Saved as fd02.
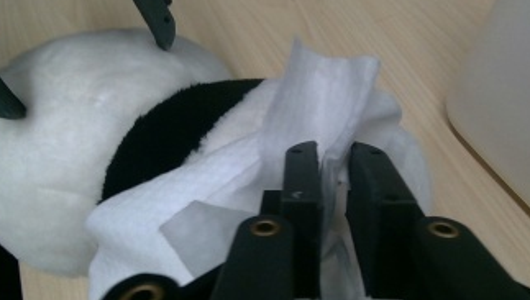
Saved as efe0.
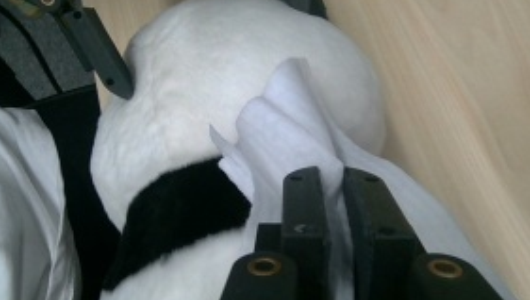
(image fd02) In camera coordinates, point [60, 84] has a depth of 0.159 meters.
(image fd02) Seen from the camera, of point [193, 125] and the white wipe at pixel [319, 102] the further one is point [193, 125].
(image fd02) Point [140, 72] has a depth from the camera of 0.161 meters.
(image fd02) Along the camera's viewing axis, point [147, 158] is 0.138 meters out.
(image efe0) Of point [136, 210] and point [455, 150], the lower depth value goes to point [136, 210].
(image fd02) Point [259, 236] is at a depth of 0.067 meters.
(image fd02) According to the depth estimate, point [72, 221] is 0.149 meters from the camera.
